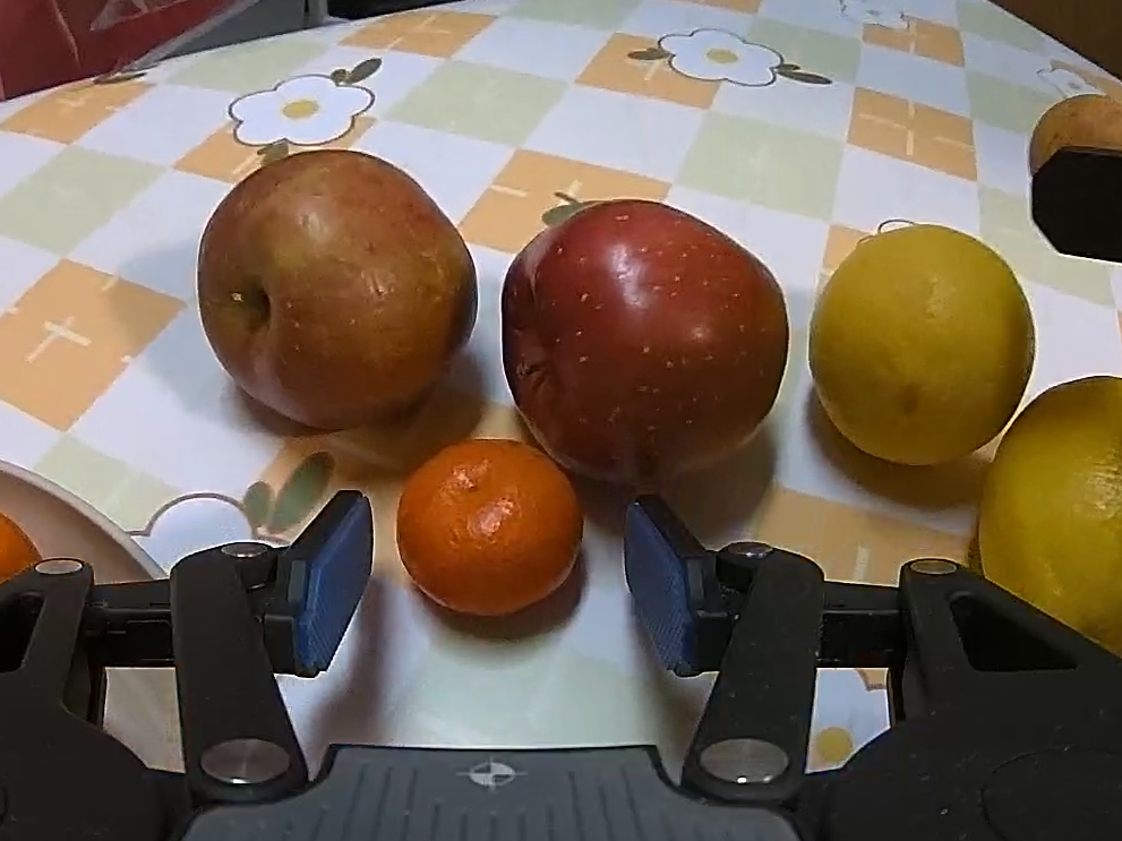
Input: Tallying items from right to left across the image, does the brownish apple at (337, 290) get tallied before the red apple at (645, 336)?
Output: no
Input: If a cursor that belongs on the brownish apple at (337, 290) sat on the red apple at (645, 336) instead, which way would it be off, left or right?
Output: right
